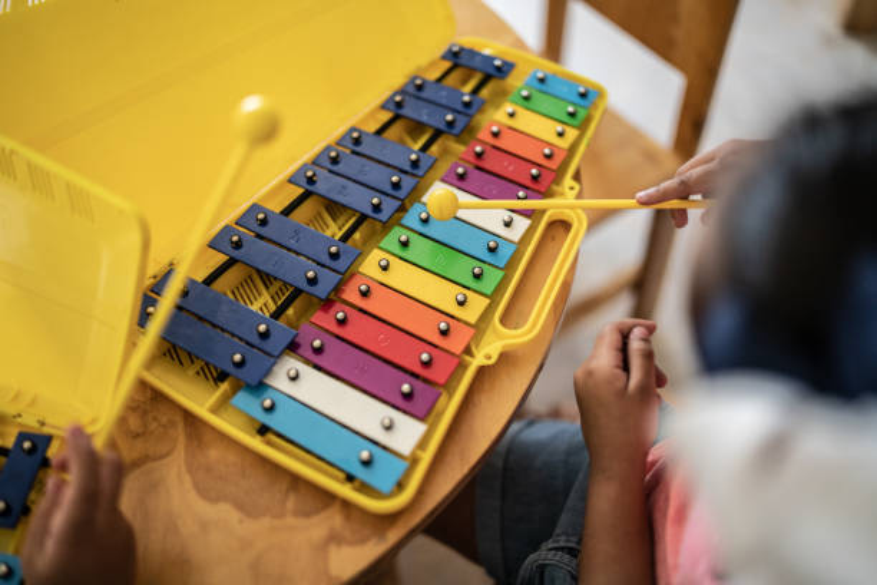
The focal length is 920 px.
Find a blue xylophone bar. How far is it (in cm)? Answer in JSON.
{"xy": [232, 316], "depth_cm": 62.1}
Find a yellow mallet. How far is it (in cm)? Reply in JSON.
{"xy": [450, 204], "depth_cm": 65.2}
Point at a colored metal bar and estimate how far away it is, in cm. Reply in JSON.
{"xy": [321, 436], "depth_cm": 57.3}
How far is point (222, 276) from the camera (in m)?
0.652
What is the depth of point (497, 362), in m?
0.626
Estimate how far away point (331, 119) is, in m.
0.744
